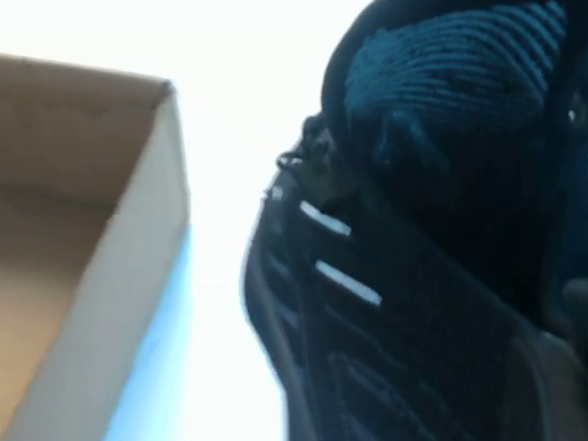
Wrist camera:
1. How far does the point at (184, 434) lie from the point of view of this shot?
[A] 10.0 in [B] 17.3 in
[B] 17.3 in
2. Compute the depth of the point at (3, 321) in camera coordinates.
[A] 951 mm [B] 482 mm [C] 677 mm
[B] 482 mm
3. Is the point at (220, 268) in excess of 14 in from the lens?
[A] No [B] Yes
[B] Yes
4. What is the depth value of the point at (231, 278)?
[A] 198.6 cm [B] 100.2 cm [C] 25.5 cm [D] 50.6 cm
[D] 50.6 cm
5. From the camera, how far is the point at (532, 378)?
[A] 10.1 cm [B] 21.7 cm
[A] 10.1 cm
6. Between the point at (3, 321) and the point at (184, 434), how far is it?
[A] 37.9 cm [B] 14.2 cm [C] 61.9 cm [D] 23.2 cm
[B] 14.2 cm
